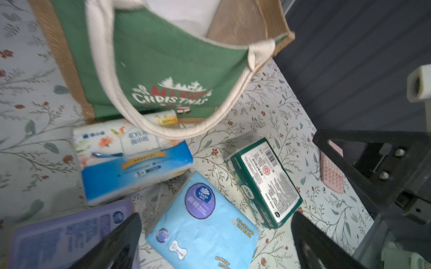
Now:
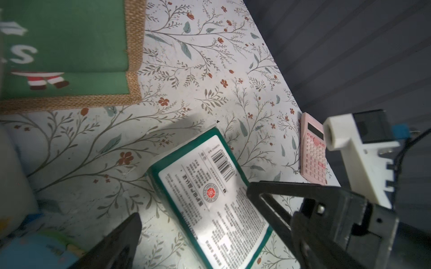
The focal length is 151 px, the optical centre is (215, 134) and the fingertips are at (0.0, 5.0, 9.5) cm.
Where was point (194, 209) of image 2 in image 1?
[259, 176]
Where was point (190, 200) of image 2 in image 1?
[257, 171]
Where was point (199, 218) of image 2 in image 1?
[261, 181]
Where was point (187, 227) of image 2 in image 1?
[255, 185]
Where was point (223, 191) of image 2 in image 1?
[272, 171]
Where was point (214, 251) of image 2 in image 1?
[270, 200]
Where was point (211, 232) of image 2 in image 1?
[268, 190]
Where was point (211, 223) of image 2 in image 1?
[267, 185]
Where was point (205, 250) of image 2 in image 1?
[265, 198]
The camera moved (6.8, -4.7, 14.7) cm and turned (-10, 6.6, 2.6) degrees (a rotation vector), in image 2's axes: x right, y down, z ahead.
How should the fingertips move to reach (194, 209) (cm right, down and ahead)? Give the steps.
In image 1: (259, 176)
Lens distortion: small
Without the rotation = (259, 176) rotated by (10, -6.6, -2.6) degrees = (241, 146)
Shift in y = 146 - 209 = -63 px
Pixels from centre = 146 - 134 = 12 px
Depth = (focal length * move down - pixels from centre * move ahead) / shift = (151 * (-4.7) - 12 * 14.7) / (-63) = (-709.7 - 176.4) / (-63) = -886.1 / (-63) = 14.1 cm
Right of the camera ~ -1.9 cm
Down from the camera ~ 6.6 cm
From the fingertips = (right, down, depth) - fingertips = (-1.9, 6.6, 14.1) - (0.0, 5.0, 9.5) = (-1.9, 1.6, 4.6) cm
Is that point where the fingertips would close? no
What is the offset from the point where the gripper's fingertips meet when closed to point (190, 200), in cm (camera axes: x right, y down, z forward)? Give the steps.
In image 1: (257, 171)
Lens distortion: small
Without the rotation = (257, 171) rotated by (10, -6.6, -2.6) degrees = (239, 142)
Shift in y = 142 - 200 = -58 px
Pixels from centre = 142 - 134 = 8 px
Depth = (focal length * move down - pixels from centre * move ahead) / shift = (151 * (-4.7) - 8 * 14.7) / (-58) = (-709.7 - 117.6) / (-58) = -827.3 / (-58) = 14.3 cm
Right of the camera ~ -2.3 cm
Down from the camera ~ 5.9 cm
From the fingertips = (right, down, depth) - fingertips = (-2.3, 5.9, 14.3) - (0.0, 5.0, 9.5) = (-2.3, 0.9, 4.8) cm
Is that point where the fingertips would close? no
